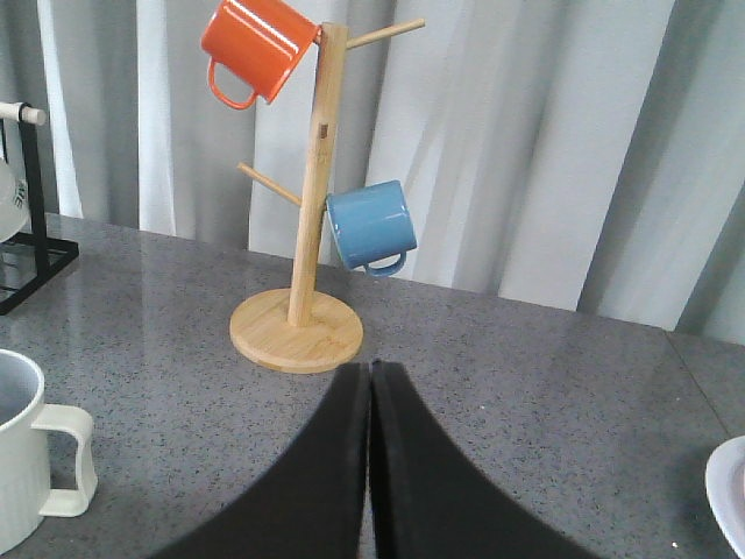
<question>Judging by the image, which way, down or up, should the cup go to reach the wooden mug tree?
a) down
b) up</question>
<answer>a</answer>
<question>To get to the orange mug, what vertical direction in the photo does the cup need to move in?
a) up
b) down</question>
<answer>a</answer>
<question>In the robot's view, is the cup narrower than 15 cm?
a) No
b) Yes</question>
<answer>b</answer>
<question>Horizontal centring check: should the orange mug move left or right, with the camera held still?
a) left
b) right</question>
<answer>b</answer>
